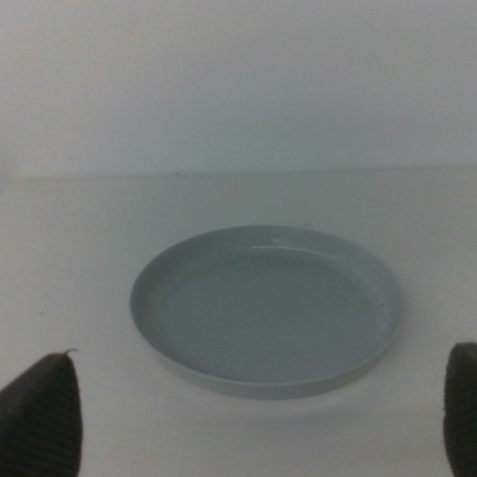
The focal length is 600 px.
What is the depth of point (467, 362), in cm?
10.7
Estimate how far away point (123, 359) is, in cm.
37.8
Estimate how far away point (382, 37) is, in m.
0.57
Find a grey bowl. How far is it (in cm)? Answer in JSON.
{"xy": [268, 304], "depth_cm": 42.4}
